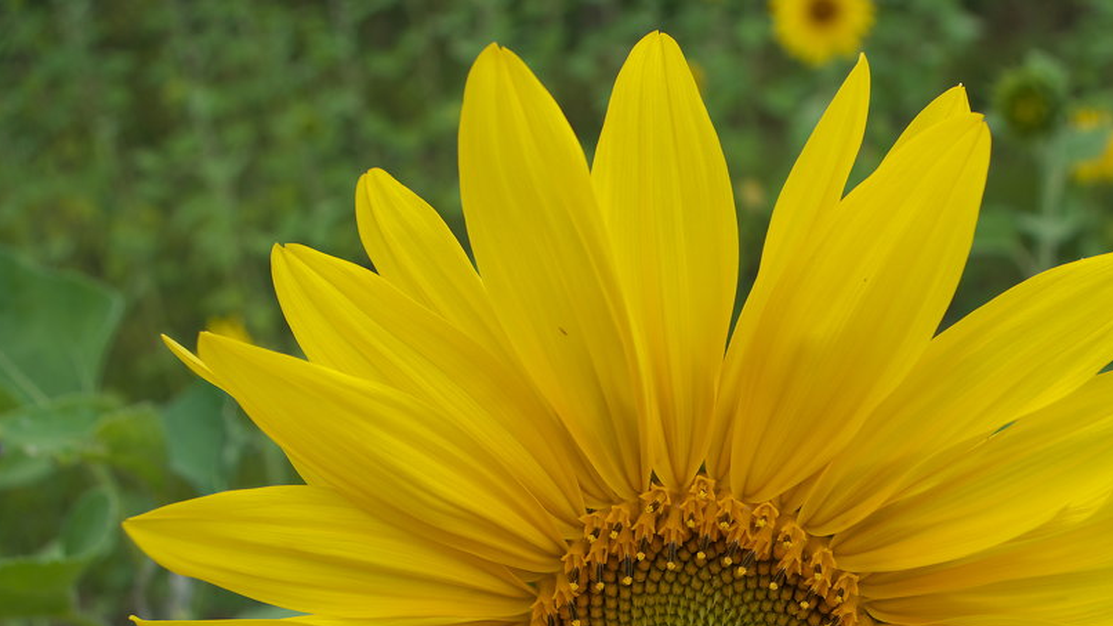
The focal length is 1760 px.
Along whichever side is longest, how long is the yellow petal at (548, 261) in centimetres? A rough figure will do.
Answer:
7
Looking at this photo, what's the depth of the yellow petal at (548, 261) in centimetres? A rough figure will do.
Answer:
27
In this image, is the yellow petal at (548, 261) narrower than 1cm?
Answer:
No
